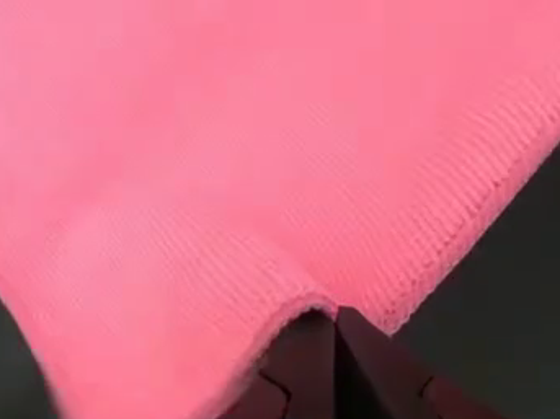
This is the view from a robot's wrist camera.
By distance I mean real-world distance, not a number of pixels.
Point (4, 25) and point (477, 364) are 22 centimeters apart.
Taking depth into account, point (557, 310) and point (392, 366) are 17 centimeters apart.
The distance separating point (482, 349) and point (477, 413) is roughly 16 centimeters.
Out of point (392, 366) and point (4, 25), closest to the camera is point (392, 366).
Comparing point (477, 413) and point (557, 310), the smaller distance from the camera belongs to point (477, 413).
